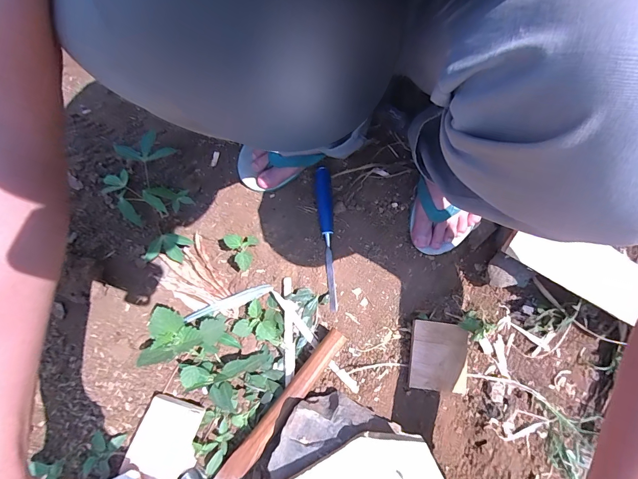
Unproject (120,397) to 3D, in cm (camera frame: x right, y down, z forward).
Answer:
(-26.4, 21.1, 46.8)

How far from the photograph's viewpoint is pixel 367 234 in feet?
1.842

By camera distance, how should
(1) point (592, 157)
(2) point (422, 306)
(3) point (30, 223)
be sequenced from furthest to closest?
(2) point (422, 306), (3) point (30, 223), (1) point (592, 157)

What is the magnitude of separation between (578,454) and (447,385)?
192 mm

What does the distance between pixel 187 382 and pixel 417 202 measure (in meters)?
0.422

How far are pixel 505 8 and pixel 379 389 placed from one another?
456 mm

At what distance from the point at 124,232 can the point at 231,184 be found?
16.6 centimetres

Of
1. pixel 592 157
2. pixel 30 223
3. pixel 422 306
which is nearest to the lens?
pixel 592 157

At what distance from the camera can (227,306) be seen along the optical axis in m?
0.501

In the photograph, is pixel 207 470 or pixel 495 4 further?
pixel 207 470

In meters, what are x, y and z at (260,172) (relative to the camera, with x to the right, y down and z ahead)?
(-0.091, -0.105, 0.547)

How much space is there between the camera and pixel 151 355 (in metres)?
0.406

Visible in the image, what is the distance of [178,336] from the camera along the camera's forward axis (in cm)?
42.8

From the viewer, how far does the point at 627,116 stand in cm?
12.5

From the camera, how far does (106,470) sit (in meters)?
0.452

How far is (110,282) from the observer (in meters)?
0.466

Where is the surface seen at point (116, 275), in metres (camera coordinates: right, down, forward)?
(-0.272, 0.049, 0.472)

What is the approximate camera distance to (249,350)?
1.649 ft

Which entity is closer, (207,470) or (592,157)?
(592,157)

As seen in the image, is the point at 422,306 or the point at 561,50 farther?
the point at 422,306

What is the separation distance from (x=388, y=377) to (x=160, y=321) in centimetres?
31.9

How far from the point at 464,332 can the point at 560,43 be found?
1.428ft

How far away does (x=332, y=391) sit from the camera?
0.485m
